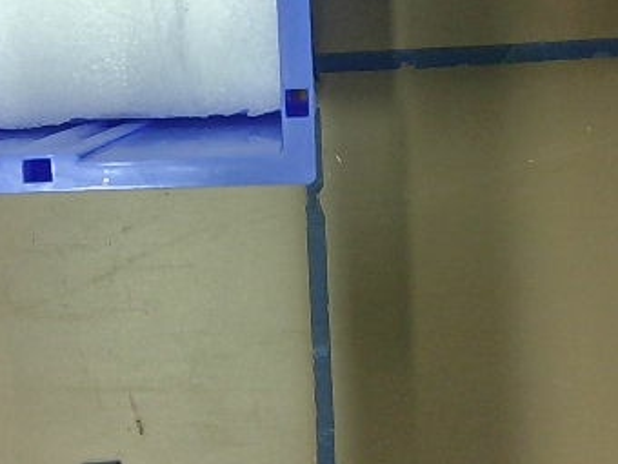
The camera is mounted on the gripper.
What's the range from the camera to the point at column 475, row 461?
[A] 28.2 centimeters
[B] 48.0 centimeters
B

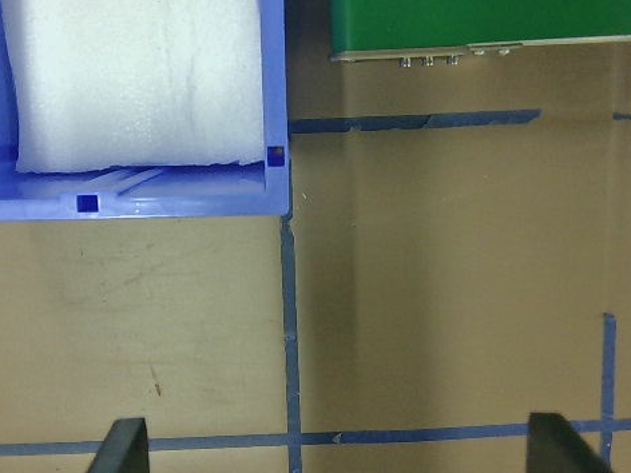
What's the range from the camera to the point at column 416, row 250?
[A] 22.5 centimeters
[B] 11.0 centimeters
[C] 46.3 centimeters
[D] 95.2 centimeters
C

